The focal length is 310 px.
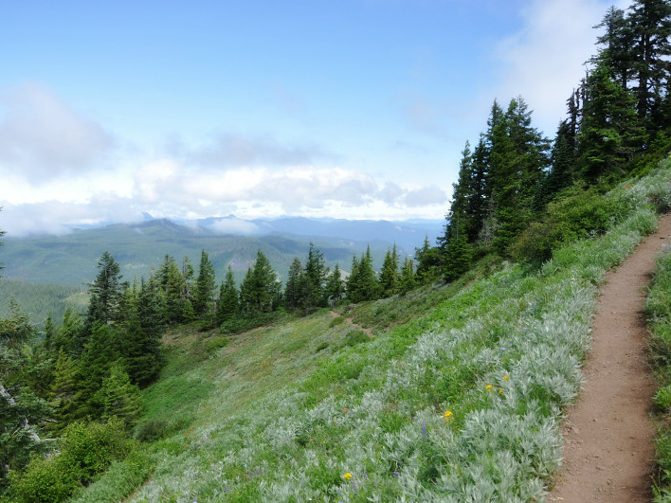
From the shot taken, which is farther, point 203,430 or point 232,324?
point 232,324

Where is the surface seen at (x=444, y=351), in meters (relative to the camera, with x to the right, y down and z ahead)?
(2.70, 2.46, 7.47)

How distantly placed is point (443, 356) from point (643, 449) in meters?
4.19

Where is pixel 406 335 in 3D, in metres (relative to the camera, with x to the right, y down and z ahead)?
(2.99, 3.54, 12.88)

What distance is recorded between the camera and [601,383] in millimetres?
4543

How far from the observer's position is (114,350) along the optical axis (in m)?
45.1

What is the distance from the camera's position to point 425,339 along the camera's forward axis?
9.43 metres

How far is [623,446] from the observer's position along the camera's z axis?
3427mm

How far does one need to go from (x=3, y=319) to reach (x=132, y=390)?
25.3 meters

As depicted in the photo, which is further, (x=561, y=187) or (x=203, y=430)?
(x=561, y=187)

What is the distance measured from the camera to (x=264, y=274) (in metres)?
74.6

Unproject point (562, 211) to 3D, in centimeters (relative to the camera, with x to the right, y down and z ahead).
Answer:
(1028, -178, 1351)

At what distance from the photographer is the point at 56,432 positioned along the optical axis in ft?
103

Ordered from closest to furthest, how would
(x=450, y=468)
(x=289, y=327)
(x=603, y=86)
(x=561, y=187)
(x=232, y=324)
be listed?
(x=450, y=468)
(x=603, y=86)
(x=561, y=187)
(x=289, y=327)
(x=232, y=324)

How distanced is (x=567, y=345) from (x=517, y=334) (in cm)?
131

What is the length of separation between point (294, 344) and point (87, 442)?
2022 cm

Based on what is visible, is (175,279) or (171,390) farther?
(175,279)

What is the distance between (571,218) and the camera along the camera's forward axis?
12904mm

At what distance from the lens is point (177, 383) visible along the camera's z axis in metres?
38.5

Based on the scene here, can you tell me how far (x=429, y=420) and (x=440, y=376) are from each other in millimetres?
1702

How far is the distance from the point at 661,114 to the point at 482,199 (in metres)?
18.7

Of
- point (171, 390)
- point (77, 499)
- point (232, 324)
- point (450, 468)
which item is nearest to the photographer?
point (450, 468)

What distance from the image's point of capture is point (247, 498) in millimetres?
4949
